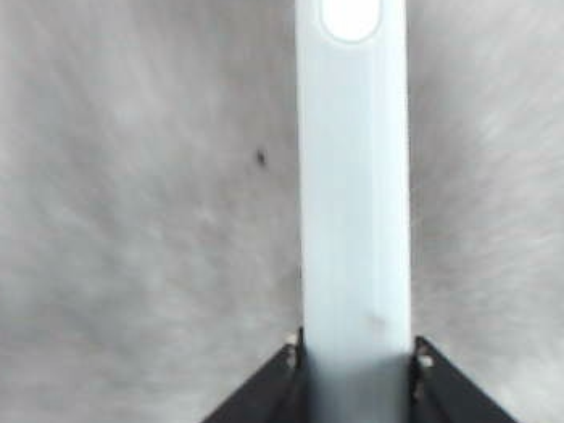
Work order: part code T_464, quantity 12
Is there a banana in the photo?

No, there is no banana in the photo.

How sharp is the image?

Blurry and low resolution.

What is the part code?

The part code is T_464.

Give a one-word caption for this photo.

Gripping

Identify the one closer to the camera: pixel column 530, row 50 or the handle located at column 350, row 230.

handle located at column 350, row 230

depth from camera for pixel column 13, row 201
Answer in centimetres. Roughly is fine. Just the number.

20

